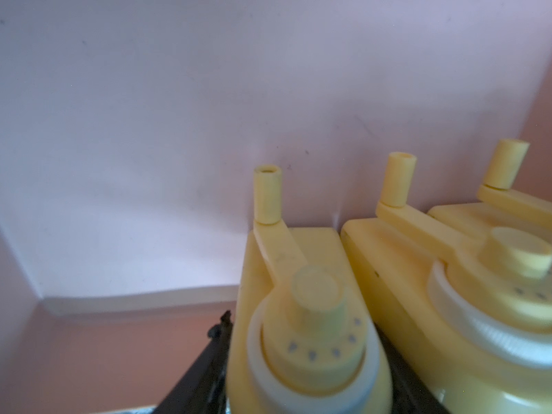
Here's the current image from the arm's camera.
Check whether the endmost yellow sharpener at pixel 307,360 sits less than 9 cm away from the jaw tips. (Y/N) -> Y.
